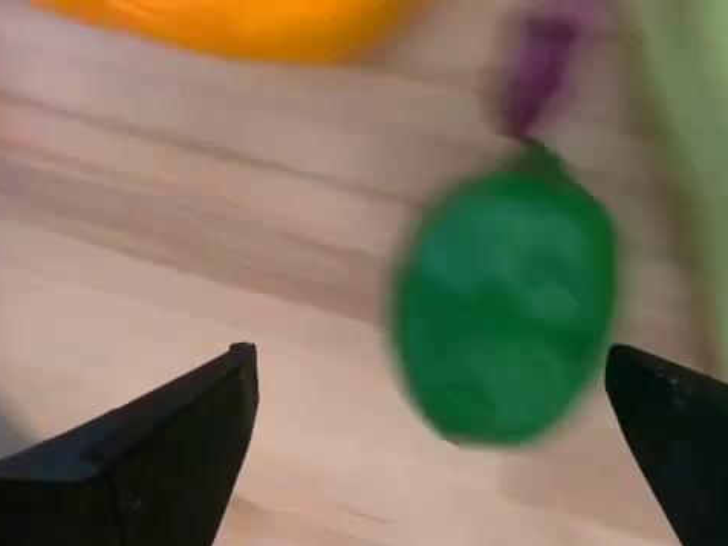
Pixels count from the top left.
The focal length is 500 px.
- Operator check: the yellow fruit at <314, 31> left or right of TCP?
- left
- In the photo, does the green fruit at <505, 292> appear to the left of the hand? Yes or no?
- no
- Along the approach vector, what's the offset from the TCP to the yellow fruit at <314, 31>?
- 4.4 centimetres
